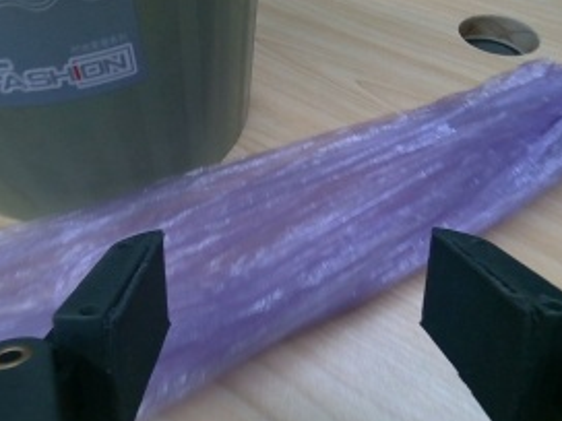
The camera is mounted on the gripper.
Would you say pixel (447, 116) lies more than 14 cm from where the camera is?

yes

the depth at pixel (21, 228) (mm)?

around 185 mm

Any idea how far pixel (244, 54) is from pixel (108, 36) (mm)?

around 73 mm

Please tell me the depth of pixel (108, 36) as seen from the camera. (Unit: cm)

around 13.1 cm

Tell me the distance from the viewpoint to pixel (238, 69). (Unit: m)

around 0.193 m

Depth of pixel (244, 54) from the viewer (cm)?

around 19.4 cm

